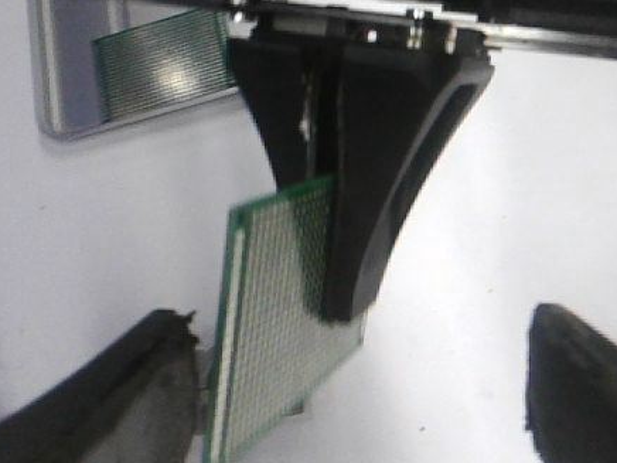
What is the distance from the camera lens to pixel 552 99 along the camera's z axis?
13.29 inches

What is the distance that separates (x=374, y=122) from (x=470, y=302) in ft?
0.654

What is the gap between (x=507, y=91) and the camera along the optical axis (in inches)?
13.55

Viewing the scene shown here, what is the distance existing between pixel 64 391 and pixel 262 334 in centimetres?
5.0

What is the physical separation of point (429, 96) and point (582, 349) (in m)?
0.054

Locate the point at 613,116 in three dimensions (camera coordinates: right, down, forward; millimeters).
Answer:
(148, -56, 328)

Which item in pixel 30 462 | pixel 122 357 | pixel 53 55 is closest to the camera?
pixel 30 462

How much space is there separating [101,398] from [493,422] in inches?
9.59

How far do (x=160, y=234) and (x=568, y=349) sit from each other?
28.6 centimetres

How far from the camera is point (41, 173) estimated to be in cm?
39.2

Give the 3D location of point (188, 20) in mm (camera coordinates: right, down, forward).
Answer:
(-68, -121, 398)

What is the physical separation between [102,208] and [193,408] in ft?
0.896

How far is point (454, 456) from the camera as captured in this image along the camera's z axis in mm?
302

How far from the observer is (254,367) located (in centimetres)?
13.7

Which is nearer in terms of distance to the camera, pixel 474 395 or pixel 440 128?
pixel 440 128

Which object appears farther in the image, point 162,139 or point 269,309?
point 162,139

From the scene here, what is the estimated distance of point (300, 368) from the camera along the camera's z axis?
0.161 m

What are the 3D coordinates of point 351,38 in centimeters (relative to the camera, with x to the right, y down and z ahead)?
(0.8, -3.8, 13.5)

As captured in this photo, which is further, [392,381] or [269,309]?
[392,381]

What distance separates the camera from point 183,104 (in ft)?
1.245

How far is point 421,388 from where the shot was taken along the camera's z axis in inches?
12.32

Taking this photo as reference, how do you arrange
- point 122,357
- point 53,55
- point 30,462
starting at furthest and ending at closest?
point 53,55
point 122,357
point 30,462

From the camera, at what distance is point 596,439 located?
94 millimetres
